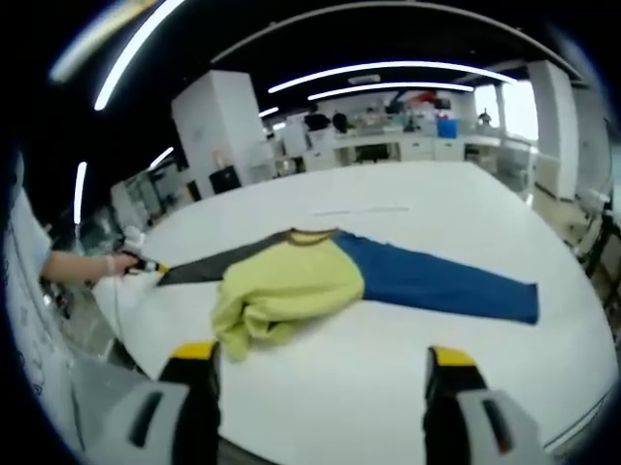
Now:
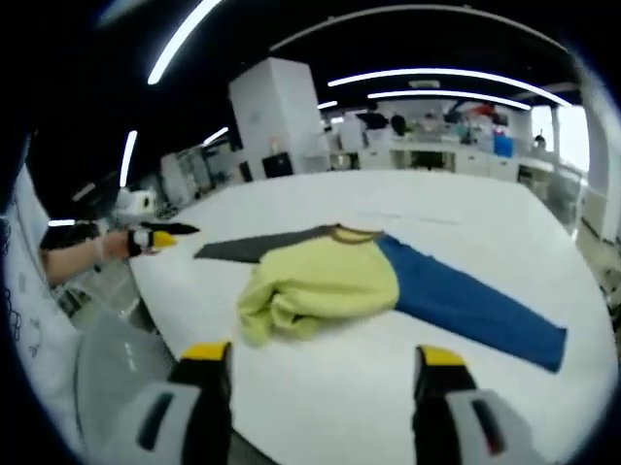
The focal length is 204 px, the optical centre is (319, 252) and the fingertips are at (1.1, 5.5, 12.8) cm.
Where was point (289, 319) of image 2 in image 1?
[264, 328]
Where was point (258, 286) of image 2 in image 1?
[227, 302]
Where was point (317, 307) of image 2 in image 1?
[289, 311]
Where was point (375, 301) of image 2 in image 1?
[343, 295]
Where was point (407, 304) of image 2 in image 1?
[375, 292]
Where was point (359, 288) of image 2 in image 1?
[325, 286]
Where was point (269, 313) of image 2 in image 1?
[244, 325]
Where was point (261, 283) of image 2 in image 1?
[230, 299]
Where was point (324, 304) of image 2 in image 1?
[295, 307]
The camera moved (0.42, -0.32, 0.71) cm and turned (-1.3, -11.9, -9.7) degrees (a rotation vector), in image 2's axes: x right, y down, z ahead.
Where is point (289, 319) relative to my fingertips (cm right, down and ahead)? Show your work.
Same point in image 1: (264, 328)
Lens distortion: small
With the camera's turn undone = (264, 328) rotated by (1.3, 11.9, 9.7) degrees = (297, 314)
Parallax in x = 297 - 289 = 8 px, too small to triangulate
Depth by eye ≈ 27.3 cm
Right of the camera ≈ -4.3 cm
Down from the camera ≈ 9.4 cm
From the fingertips = (right, down, depth) - fingertips = (-4.3, 9.4, 27.3) - (1.1, 5.5, 12.8) = (-5.4, 3.9, 14.5) cm
Between the fingers? no
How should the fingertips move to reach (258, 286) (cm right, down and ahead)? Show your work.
Same point in image 1: (227, 302)
Lens distortion: too large to triangulate
Depth by eye ≈ 28.6 cm
Right of the camera ≈ -8.9 cm
Down from the camera ≈ 5.0 cm
From the fingertips = (right, down, depth) - fingertips = (-8.9, 5.0, 28.6) - (1.1, 5.5, 12.8) = (-10.0, -0.5, 15.8) cm
Between the fingers? no
